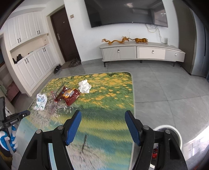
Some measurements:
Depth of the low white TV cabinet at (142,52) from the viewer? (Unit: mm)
1186 millimeters
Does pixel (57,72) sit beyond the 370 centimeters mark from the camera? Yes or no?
no
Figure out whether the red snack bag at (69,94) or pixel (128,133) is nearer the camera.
pixel (128,133)
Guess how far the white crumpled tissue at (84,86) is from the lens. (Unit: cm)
34.4 centimeters
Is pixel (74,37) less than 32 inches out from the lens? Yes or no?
no
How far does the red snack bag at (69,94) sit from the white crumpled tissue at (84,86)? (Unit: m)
0.074 meters
